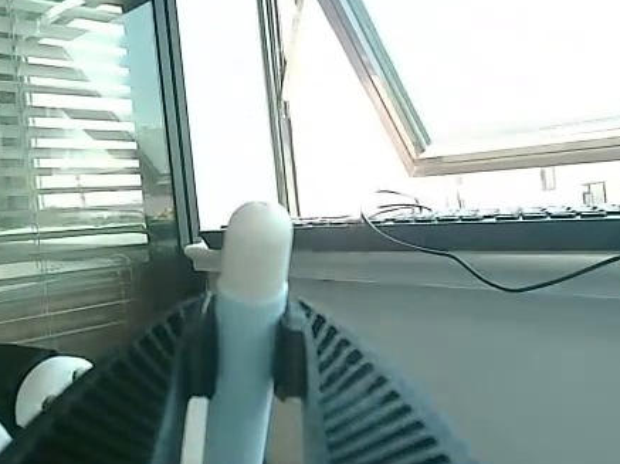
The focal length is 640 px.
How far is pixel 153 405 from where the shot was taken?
0.313 ft

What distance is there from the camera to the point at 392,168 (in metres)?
1.01

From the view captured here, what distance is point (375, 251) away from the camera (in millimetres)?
569

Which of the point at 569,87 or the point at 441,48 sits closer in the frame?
the point at 569,87

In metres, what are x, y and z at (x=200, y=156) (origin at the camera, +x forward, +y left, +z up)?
(0.878, 0.152, 0.104)

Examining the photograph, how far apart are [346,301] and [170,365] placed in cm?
53.1

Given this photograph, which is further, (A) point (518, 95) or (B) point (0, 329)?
(A) point (518, 95)

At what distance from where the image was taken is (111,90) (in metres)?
0.82

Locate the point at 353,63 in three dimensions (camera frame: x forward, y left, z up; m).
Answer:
(0.983, -0.069, 0.263)

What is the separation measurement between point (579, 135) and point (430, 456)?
0.81m

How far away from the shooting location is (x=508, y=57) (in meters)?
0.86

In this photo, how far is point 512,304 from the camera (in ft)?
1.66

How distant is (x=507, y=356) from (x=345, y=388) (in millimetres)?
448

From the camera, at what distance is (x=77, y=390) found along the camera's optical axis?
9.6 centimetres

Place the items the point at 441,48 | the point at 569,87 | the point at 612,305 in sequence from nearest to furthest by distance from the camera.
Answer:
the point at 612,305
the point at 569,87
the point at 441,48

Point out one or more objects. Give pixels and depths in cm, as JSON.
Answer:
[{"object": "pen", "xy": [246, 302], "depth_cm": 12.0}]

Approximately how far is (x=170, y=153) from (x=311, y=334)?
769 millimetres

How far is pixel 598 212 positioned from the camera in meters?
0.45
